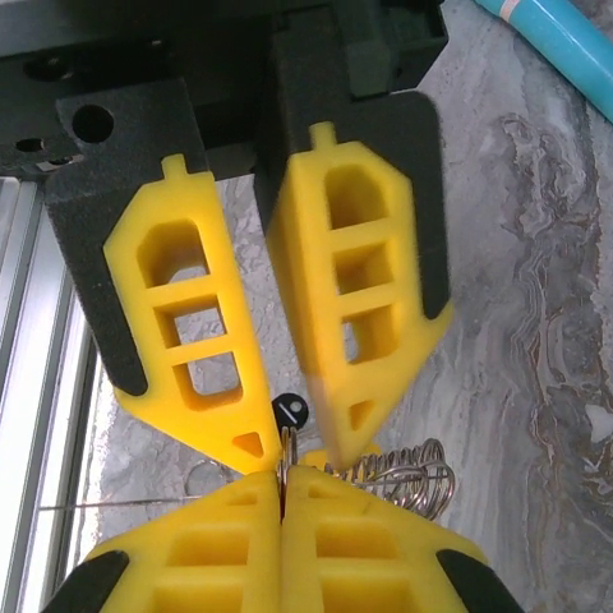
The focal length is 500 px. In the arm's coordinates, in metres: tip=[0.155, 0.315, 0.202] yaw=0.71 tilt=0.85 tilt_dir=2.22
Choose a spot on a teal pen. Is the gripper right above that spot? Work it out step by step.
Teal pen: pixel (581, 58)
Going straight down, the gripper lands at: (256, 512)
Offset right in the picture ≈ 0.232 m
Offset up in the picture ≈ 0.296 m
Picture right, in the arm's axes = (cos(yaw), sin(yaw)) = (cos(0.71), sin(0.71)) = (0.758, 0.652)
Picture up, in the arm's axes = (-sin(yaw), cos(yaw)) = (-0.652, 0.758)
Move = offset right * picture right + offset up * picture up = 0.232 * (0.758, 0.652) + 0.296 * (-0.652, 0.758) = (-0.017, 0.376) m
Goal = tip + move = (0.155, 0.315) + (-0.017, 0.376) = (0.138, 0.691) m
Distance to move = sqrt((-0.017)^2 + 0.376^2) = 0.376 m
Lined up (within 0.02 m)? 0.376 >= 0.02, so no
